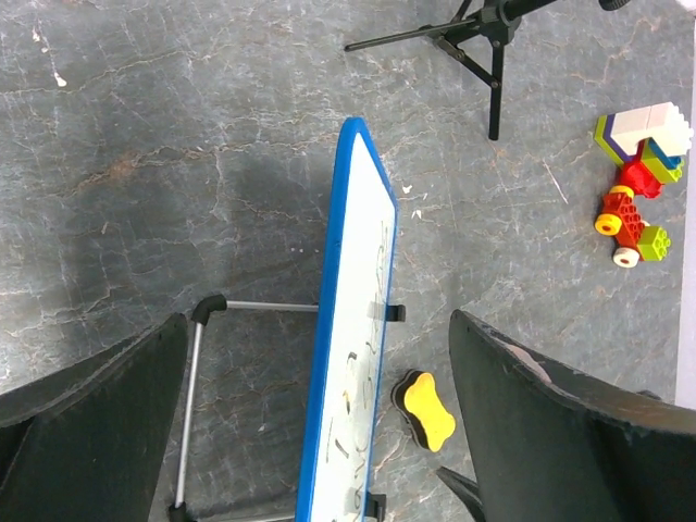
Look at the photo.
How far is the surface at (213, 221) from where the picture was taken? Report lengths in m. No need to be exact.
0.31 m
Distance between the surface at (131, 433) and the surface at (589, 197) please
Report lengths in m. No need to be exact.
0.61 m
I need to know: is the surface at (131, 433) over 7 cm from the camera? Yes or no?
Yes
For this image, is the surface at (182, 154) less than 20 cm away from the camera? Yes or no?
No
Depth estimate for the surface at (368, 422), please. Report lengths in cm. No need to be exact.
32 cm
